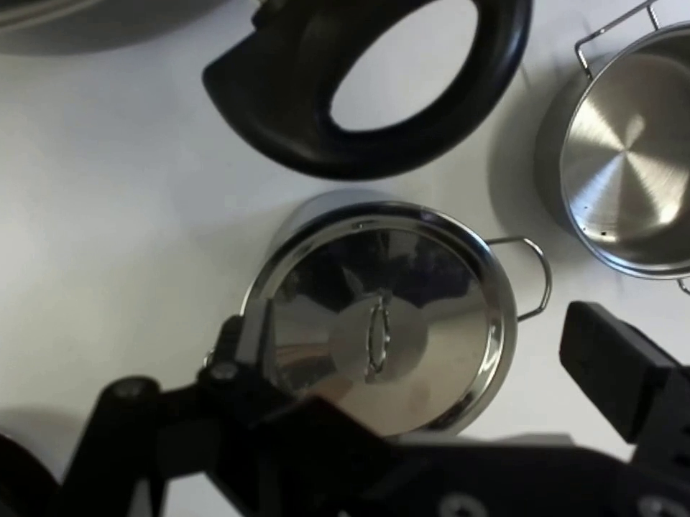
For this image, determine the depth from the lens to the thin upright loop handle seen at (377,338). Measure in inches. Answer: 7.3 in.
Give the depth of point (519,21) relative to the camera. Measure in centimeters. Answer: 12.4 cm.
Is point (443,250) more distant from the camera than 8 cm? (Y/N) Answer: Y.
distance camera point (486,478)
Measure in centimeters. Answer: 8.8 cm.
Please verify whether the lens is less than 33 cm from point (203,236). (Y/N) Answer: Y.
